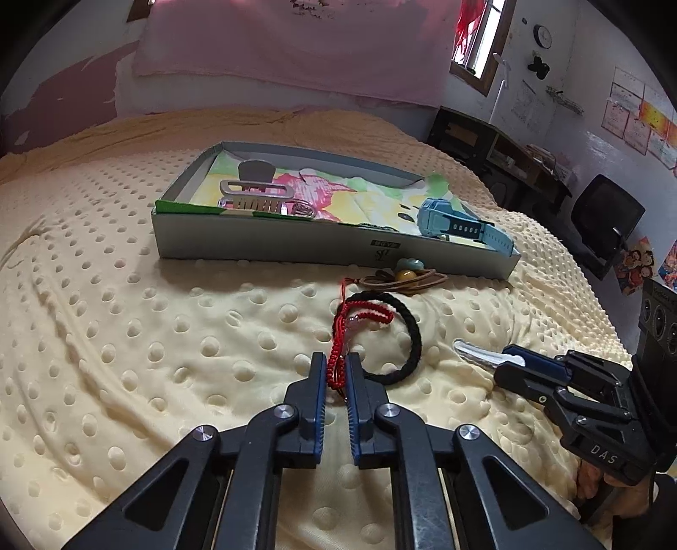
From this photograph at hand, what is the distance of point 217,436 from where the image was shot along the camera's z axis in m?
0.065

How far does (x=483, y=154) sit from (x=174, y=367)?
1.176 m

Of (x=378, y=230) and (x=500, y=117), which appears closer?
(x=378, y=230)

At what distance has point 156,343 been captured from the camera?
0.109 meters

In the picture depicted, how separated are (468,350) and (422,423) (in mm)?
97

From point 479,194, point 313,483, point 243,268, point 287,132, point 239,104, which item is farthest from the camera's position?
point 239,104

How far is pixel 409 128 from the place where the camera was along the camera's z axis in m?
1.031

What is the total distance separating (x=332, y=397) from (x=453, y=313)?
0.105 m

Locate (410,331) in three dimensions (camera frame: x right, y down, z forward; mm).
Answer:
(44, 21, 147)

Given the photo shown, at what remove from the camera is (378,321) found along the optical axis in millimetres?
147

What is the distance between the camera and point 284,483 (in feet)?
0.267

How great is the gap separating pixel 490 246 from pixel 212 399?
25.9 cm

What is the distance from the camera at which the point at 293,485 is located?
0.081 m

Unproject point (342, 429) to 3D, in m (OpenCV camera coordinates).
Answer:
(0.003, 0.058, 0.103)

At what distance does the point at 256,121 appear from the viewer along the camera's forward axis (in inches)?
29.18

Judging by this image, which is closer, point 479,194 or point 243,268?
point 243,268

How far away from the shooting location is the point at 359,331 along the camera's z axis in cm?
14.3

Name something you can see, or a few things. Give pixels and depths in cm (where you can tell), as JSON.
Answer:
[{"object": "silver clasp", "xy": [254, 196], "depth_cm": 17.9}, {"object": "blue watch", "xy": [452, 224], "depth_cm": 23.5}, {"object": "black braided band", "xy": [408, 338]}, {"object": "brown cord necklace", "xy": [406, 279]}, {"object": "grey tray", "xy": [296, 249], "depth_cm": 17.1}, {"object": "red cord bracelet", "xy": [339, 332]}]
